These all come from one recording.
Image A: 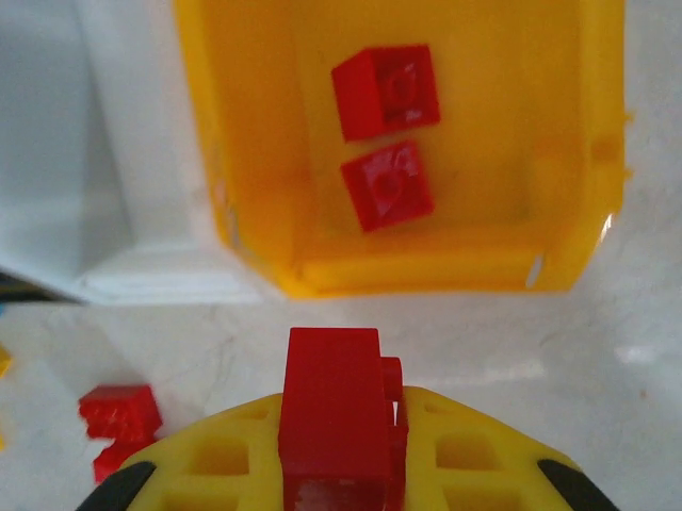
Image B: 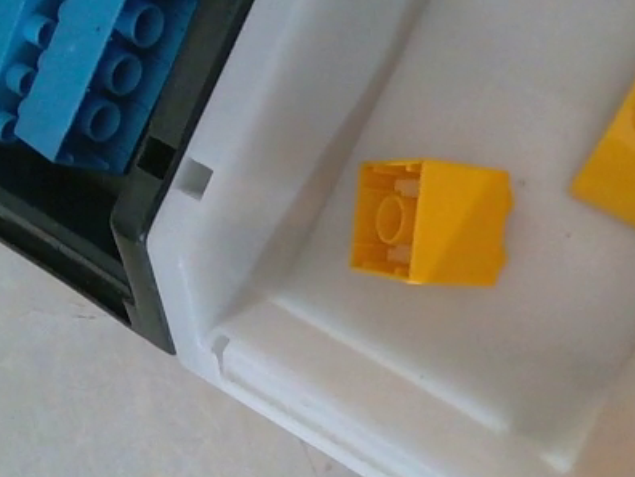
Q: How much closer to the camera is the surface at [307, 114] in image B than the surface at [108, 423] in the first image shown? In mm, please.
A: 128
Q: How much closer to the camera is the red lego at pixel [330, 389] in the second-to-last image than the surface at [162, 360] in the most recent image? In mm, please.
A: 140
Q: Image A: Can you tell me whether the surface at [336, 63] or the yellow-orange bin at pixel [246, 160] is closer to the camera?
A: yellow-orange bin at pixel [246, 160]
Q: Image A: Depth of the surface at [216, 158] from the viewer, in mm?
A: 137
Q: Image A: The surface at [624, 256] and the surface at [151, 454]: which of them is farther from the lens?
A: surface at [624, 256]
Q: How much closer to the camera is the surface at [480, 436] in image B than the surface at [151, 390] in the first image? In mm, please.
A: 103
